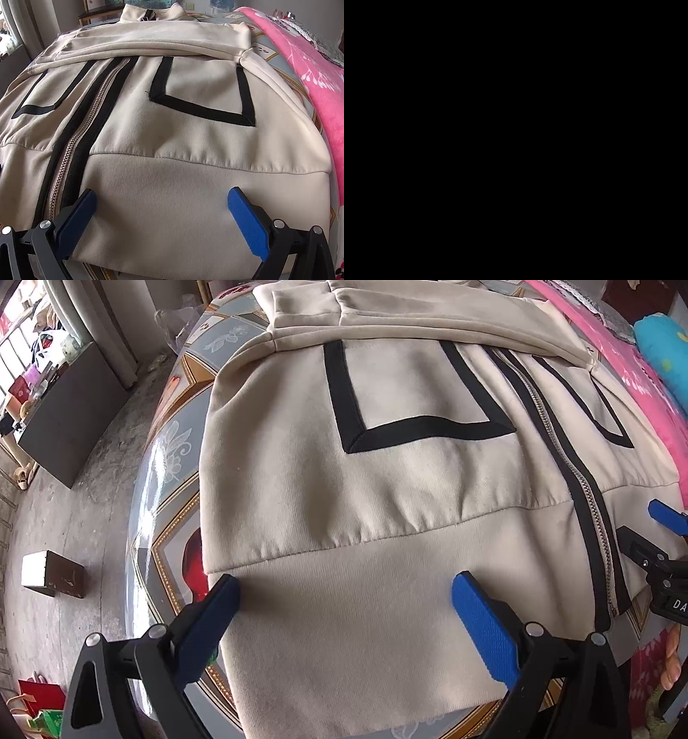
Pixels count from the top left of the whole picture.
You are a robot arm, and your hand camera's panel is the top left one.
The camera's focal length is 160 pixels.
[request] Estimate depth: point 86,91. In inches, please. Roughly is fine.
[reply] 7 inches
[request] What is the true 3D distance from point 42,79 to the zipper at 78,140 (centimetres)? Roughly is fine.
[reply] 20 centimetres
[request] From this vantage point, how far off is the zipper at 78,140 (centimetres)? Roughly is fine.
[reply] 13 centimetres
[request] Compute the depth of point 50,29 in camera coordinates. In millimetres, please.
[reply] 987 millimetres
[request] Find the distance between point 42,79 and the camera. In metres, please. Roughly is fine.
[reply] 0.21 metres
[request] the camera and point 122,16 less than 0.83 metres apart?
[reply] yes
